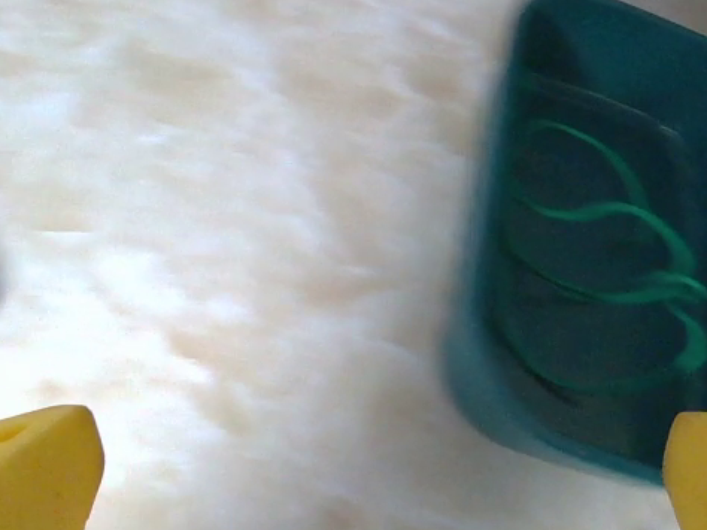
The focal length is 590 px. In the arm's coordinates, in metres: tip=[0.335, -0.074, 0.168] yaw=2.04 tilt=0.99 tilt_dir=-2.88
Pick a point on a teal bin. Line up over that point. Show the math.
Teal bin: pixel (661, 302)
Going straight down, the gripper lands at: (259, 503)
Offset right in the image ≈ 0.200 m
Offset up in the image ≈ 0.101 m
Image right, in the arm's axes = (cos(yaw), sin(yaw)) = (cos(2.04), sin(2.04)) = (-0.452, 0.892)
Image up, in the arm's axes = (-sin(yaw), cos(yaw)) = (-0.892, -0.452)
Move = offset right · image right + offset up · image up = 0.200 · (-0.452, 0.892) + 0.101 · (-0.892, -0.452) = (-0.180, 0.133) m
New position = tip + move = (0.335, -0.074) + (-0.180, 0.133) = (0.155, 0.059) m
Length of the move = √((-0.180)² + 0.133²) = 0.224 m
Already lined up (within 0.02 m)? 0.224 ≥ 0.02, so no
